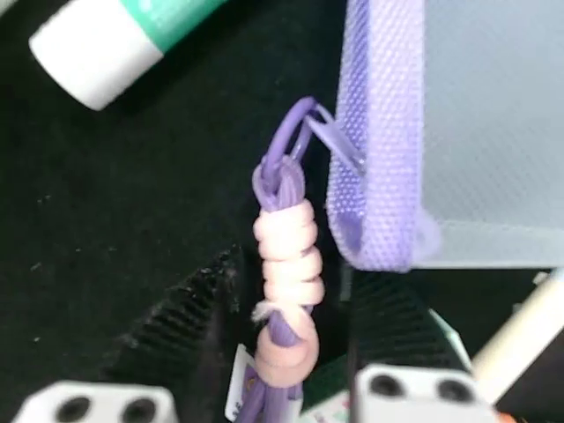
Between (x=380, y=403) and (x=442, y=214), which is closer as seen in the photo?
(x=380, y=403)

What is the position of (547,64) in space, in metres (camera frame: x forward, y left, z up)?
(0.120, -0.081, 0.043)

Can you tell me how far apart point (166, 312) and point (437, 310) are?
3.56 inches

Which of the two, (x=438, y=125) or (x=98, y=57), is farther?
(x=438, y=125)

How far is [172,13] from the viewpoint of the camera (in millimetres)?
89

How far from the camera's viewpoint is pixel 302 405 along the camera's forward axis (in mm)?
121

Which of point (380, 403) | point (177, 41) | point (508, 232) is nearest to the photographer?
point (380, 403)

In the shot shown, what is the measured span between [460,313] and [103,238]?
0.118 m

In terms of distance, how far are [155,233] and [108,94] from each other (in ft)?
0.135

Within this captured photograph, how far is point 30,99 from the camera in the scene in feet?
0.349

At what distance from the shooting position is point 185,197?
117 millimetres

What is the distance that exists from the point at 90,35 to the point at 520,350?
5.82 inches

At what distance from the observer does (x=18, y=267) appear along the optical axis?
116mm

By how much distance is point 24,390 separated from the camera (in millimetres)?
125

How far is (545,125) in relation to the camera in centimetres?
12.4

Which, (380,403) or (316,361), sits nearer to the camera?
(380,403)

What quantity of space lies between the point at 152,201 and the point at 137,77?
0.035 metres

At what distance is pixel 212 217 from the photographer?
119mm

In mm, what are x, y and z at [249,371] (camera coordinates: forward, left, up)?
(126, 9, -52)

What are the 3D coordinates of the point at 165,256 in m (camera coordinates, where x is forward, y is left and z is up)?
(0.120, 0.034, -0.015)

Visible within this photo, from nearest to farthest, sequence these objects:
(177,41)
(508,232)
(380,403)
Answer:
(380,403) → (177,41) → (508,232)

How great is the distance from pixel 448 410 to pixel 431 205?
0.068m

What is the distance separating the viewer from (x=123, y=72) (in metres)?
0.094
